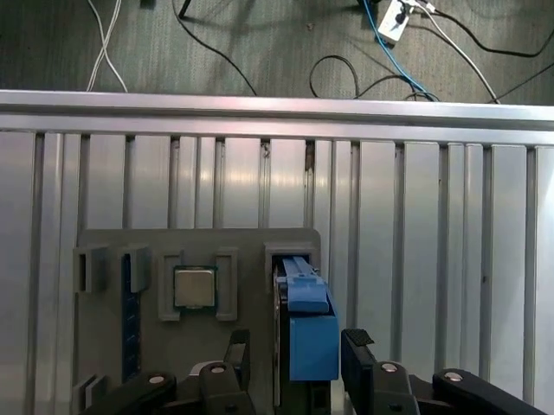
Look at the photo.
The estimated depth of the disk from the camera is 142 mm.
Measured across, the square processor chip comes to 33 mm.
